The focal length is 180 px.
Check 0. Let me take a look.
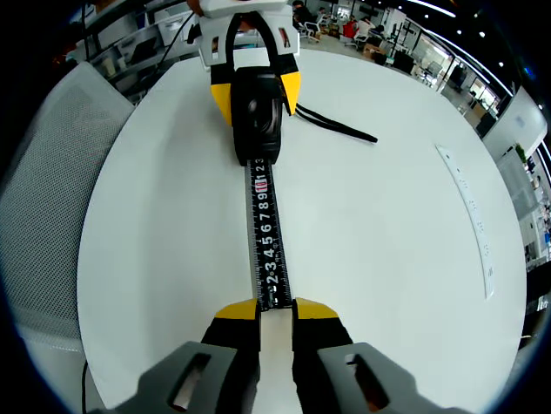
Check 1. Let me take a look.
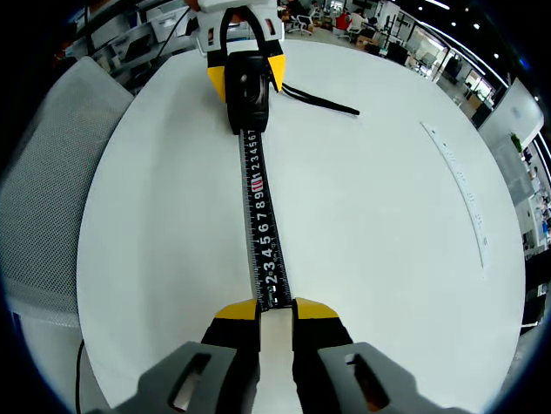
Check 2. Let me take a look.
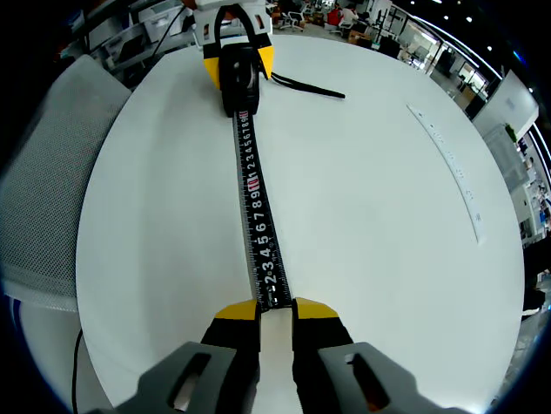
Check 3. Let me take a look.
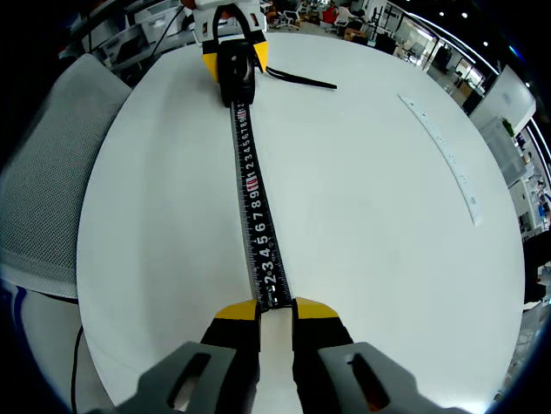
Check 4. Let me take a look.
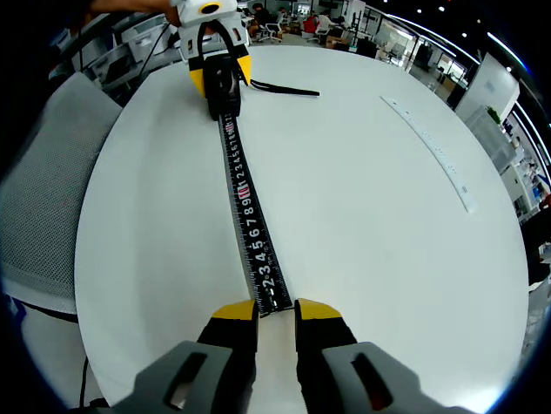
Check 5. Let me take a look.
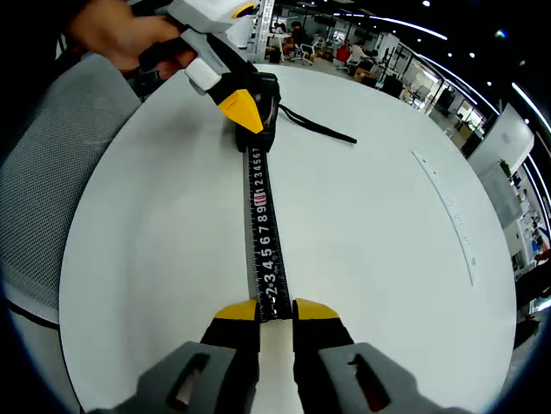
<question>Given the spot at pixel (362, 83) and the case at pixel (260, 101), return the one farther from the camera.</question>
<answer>The spot at pixel (362, 83).</answer>
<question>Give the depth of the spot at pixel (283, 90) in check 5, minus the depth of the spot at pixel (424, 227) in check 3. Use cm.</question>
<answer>18.2 cm.</answer>
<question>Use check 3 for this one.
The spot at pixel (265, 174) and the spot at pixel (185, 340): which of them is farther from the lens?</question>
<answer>The spot at pixel (265, 174).</answer>
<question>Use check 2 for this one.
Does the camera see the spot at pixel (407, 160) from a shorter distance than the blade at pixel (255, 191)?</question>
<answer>No.</answer>
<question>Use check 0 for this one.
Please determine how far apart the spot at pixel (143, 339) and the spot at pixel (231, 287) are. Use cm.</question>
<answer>10.6 cm.</answer>
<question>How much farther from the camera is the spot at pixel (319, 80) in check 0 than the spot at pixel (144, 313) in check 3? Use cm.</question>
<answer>17.4 cm.</answer>
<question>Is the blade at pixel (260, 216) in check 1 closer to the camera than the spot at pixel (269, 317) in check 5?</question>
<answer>No.</answer>
